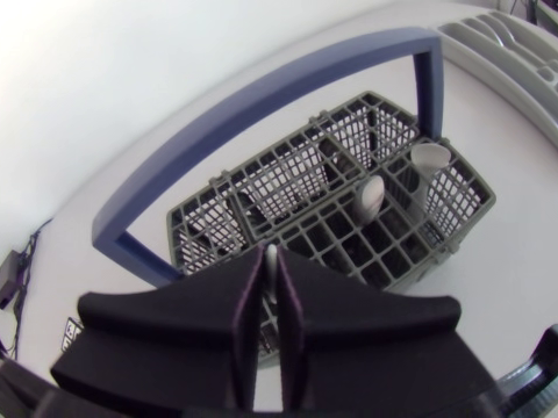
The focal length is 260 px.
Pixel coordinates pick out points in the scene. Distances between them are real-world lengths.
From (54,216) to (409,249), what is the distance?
82.1cm

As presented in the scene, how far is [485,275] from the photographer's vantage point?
20.5cm

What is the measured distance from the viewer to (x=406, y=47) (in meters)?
0.100

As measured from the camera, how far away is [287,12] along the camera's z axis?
47.7 centimetres

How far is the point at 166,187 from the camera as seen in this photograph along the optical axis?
0.317ft

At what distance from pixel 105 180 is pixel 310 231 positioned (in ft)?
1.811

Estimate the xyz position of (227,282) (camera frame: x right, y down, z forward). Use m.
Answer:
(-0.013, 0.020, 0.067)

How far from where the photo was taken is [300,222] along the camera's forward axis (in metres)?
0.171

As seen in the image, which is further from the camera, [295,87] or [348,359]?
[295,87]

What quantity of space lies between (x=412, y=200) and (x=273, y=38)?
0.542m

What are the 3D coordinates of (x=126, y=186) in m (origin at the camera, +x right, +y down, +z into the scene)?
(-0.068, -0.009, 0.103)

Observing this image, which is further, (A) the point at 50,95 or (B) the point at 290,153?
(A) the point at 50,95

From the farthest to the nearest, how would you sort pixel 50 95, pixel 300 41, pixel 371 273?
pixel 300 41
pixel 50 95
pixel 371 273

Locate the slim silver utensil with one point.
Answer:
[271, 256]

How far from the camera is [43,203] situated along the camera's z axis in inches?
20.60

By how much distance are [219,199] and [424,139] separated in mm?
166

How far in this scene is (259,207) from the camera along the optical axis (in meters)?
0.199

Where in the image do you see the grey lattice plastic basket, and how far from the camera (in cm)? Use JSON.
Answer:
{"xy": [292, 192], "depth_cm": 19.8}

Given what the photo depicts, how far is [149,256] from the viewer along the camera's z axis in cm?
13.4
